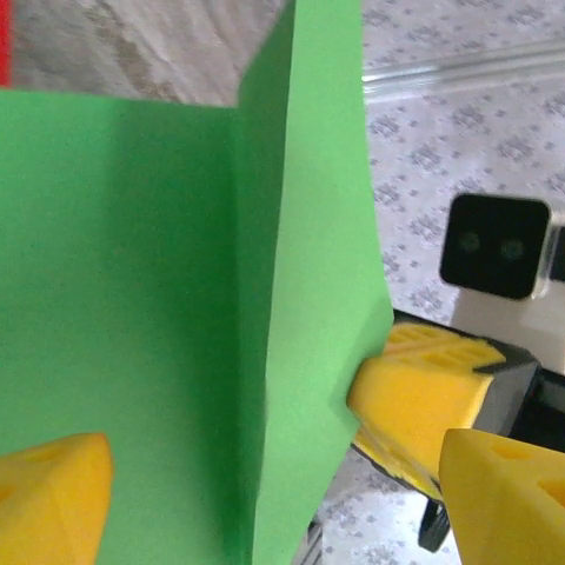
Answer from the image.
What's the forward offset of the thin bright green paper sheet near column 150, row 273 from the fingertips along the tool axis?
4.8 cm more.

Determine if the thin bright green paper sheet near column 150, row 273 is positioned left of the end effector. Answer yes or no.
yes

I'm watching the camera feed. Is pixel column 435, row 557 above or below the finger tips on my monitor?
In the image, pixel column 435, row 557 is below the finger tips.

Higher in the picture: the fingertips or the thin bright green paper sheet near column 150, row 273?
In the picture, the thin bright green paper sheet near column 150, row 273 appears higher than the fingertips.

